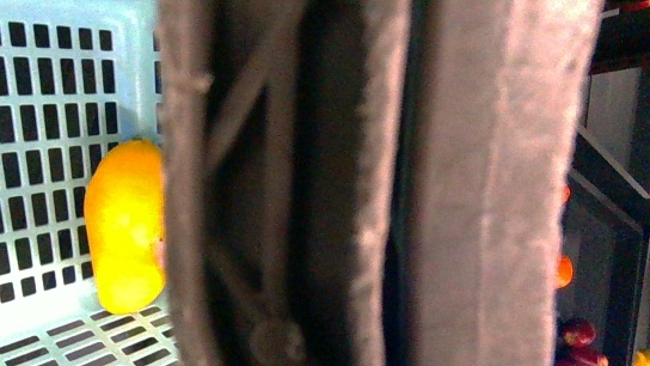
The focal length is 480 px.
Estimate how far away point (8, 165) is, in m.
0.280
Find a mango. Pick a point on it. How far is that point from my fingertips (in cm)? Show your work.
Where the fingertips would meet: at (311, 332), depth ≈ 10.2 cm
Mango: at (126, 227), depth ≈ 27.9 cm
Ahead = object depth - fingertip depth = 27.9 - 10.2 = 17.7 cm
Right of the fingertips ≈ -9.3 cm
Down from the fingertips ≈ -2.4 cm
Total distance = √(ahead² + right² + down²) = √(17.7² + (-9.3)² + (-2.4)²) = 20.1 cm
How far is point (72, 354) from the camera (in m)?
0.291
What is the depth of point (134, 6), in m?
0.288
